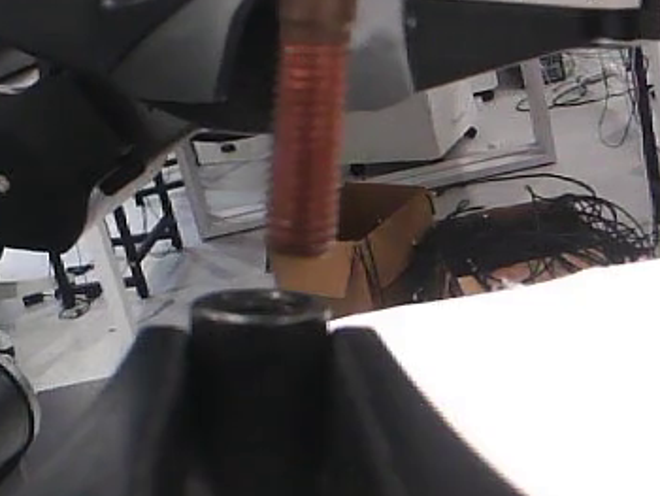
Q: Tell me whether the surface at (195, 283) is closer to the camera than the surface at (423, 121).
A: Yes.
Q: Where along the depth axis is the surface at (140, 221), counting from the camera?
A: 10.0 ft.
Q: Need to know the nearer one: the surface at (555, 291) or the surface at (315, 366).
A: The surface at (315, 366).
